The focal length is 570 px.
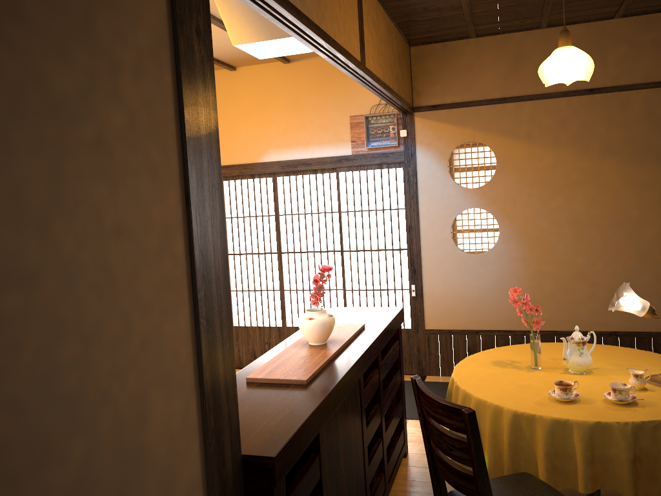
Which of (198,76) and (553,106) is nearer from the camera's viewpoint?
(198,76)

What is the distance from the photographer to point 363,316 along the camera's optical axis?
353 cm

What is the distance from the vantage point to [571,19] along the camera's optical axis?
4.67m

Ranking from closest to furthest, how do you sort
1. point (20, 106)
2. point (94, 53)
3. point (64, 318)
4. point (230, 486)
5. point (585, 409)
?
point (20, 106) → point (64, 318) → point (94, 53) → point (230, 486) → point (585, 409)

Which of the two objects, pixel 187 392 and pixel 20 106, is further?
pixel 187 392

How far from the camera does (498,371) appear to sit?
10.4ft

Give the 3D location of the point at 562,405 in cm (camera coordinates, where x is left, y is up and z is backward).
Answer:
(-107, -80, -264)

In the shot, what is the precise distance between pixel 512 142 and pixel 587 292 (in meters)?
1.44

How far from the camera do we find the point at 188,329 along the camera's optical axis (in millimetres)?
1474

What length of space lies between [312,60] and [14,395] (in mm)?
4908

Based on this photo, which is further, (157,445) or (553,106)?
(553,106)

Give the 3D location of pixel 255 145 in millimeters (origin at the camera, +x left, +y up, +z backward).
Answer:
(742, 854, -5698)

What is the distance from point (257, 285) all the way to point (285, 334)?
239cm

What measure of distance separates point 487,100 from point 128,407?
4467 millimetres

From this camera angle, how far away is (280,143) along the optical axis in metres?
5.62

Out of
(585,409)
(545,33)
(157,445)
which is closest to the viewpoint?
(157,445)

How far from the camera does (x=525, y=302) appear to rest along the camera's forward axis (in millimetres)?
3182

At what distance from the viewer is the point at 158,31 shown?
55.0 inches

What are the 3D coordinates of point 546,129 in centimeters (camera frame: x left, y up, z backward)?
(-185, 87, -490)

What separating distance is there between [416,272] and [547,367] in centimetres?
218

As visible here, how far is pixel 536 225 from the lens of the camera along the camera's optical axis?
4979 millimetres

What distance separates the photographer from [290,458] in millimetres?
1789

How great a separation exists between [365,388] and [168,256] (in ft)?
5.48
